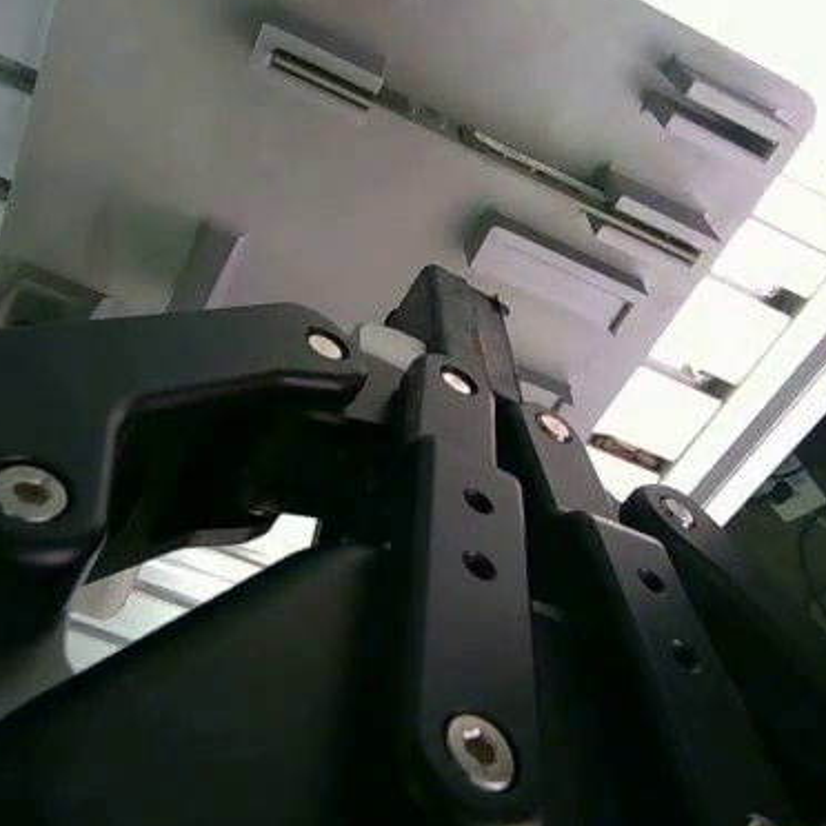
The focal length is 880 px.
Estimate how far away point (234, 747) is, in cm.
6.5
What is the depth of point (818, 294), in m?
0.301
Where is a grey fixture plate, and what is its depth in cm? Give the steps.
Location: (172, 138)
Edge pixels: (52, 29), (748, 211)
Span in the image = sqrt((748 - 52)^2 + (211 - 29)^2) = 719 px
Physical span ≈ 22.0 cm
Depth = focal length * physical span / span in the image = 880 * 22.0 / 719 = 26.9 cm
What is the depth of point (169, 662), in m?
0.069
